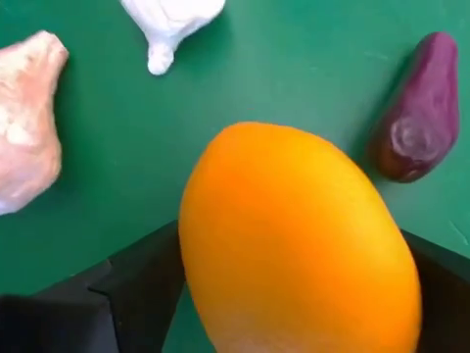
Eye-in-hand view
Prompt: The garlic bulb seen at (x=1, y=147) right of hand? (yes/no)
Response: no

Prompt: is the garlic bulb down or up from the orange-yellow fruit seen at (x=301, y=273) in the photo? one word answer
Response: up

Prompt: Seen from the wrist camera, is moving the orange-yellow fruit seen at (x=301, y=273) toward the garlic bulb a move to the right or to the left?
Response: left

